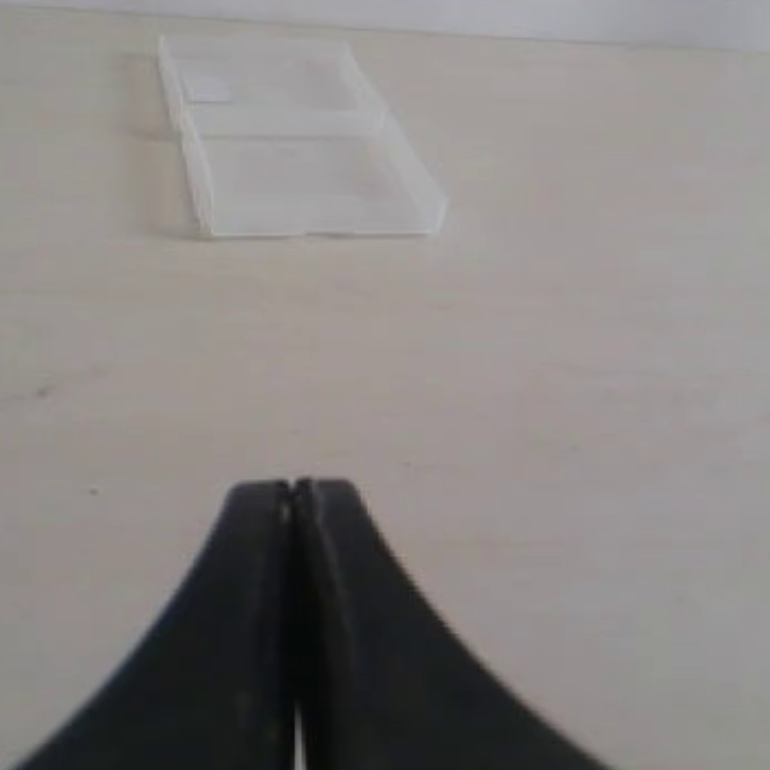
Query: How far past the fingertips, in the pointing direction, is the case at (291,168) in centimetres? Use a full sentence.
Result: Along the gripper's pointing direction, the case at (291,168) lies ahead of the fingertips by 41.0cm.
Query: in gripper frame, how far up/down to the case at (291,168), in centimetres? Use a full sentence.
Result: The TCP, moving up or down in the gripper frame to center on the case at (291,168), needs to go 6.5cm down.
